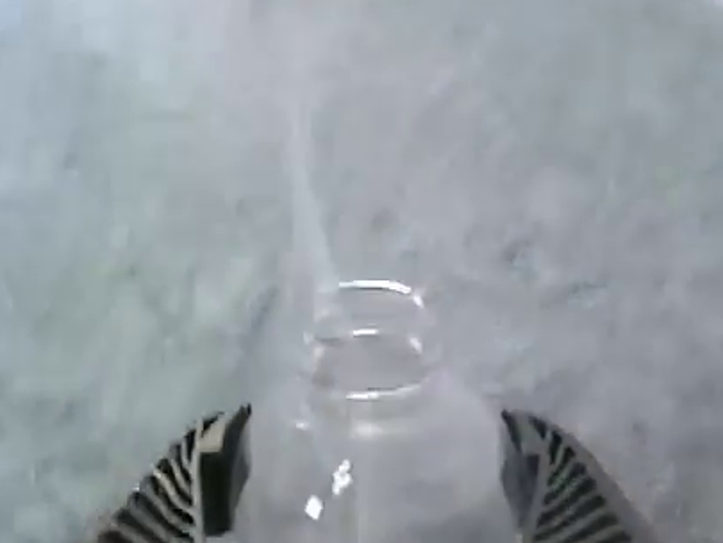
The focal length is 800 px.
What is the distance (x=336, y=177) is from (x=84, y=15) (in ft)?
0.549

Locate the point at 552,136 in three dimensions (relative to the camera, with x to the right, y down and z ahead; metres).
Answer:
(0.087, -0.061, 0.361)

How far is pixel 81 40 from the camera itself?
391mm

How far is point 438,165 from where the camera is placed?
342 millimetres

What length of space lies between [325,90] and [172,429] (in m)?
0.183

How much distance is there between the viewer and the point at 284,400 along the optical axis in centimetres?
24.1

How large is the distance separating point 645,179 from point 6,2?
1.040 ft

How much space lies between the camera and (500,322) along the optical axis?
0.945ft

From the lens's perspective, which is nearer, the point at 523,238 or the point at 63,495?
the point at 63,495

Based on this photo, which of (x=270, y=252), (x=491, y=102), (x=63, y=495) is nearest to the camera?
(x=63, y=495)

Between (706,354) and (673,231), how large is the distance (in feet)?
0.206

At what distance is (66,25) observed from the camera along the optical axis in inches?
15.70

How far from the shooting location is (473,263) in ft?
1.005

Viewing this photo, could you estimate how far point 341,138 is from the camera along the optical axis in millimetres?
351

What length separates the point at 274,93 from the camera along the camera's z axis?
370 mm

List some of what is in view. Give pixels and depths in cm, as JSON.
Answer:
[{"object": "bottle", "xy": [363, 370], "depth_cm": 25.1}]

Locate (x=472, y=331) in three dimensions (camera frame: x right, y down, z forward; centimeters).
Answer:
(3.9, 2.1, 28.4)

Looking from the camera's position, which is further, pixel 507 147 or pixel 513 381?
pixel 507 147
